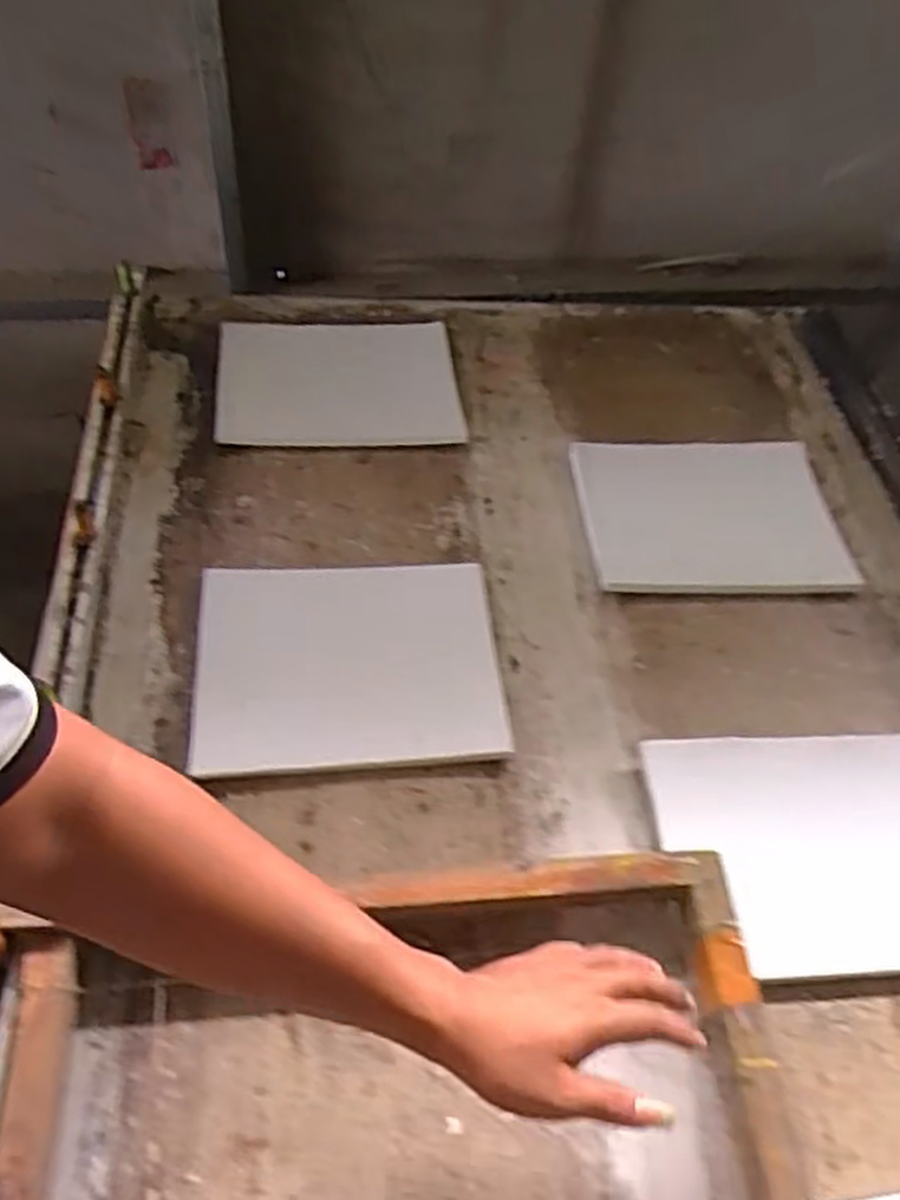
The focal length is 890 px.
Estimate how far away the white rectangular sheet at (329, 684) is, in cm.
81.5
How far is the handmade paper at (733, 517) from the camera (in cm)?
96.8
